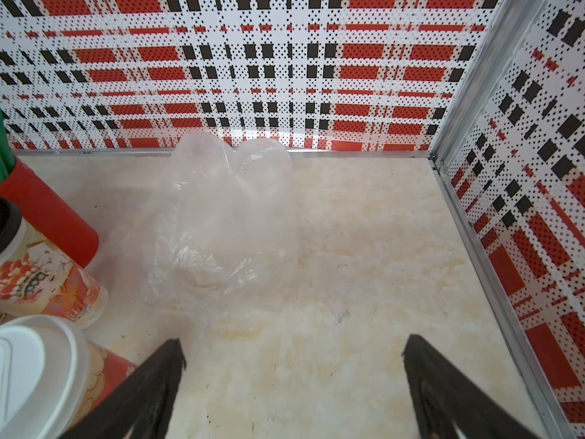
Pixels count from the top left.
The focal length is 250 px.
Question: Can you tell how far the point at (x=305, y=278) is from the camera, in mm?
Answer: 368 millimetres

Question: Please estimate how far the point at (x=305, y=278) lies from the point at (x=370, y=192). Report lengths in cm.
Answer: 20.6 centimetres

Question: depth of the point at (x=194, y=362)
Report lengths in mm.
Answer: 306 millimetres

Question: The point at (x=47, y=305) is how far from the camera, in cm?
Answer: 26.4 centimetres

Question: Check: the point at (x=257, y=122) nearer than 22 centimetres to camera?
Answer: Nope

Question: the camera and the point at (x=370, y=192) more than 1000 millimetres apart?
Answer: Nope

